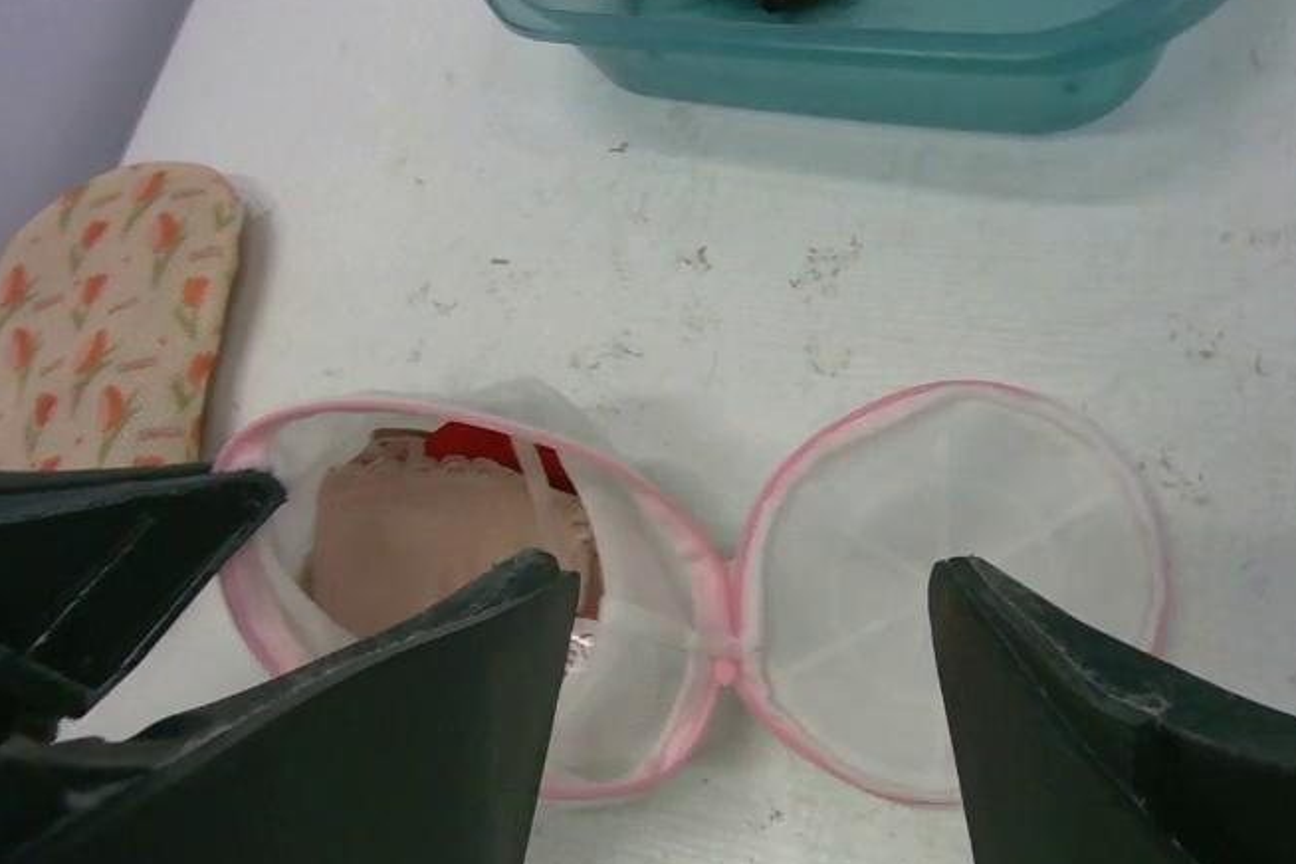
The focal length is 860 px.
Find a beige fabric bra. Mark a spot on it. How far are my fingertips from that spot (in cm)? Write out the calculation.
Where the fingertips would meet: pixel (747, 566), depth ≈ 14.9 cm
Beige fabric bra: pixel (423, 520), depth ≈ 32.8 cm
Forward = object depth - fingertip depth = 32.8 - 14.9 = 17.9 cm
Right of the fingertips ≈ -12.8 cm
Down from the fingertips ≈ 0.5 cm
Distance = sqrt(forward^2 + right^2 + down^2) = sqrt(17.9^2 + (-12.8)^2 + 0.5^2) = 22.0 cm
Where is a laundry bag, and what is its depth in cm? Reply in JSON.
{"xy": [966, 470], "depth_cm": 35.7}
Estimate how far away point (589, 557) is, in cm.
32.7
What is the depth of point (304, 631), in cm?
30.1
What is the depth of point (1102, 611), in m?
0.32
